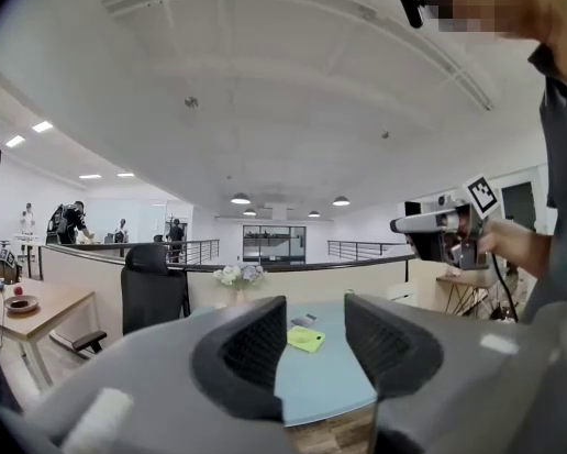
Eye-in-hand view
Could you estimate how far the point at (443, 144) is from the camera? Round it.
around 225cm

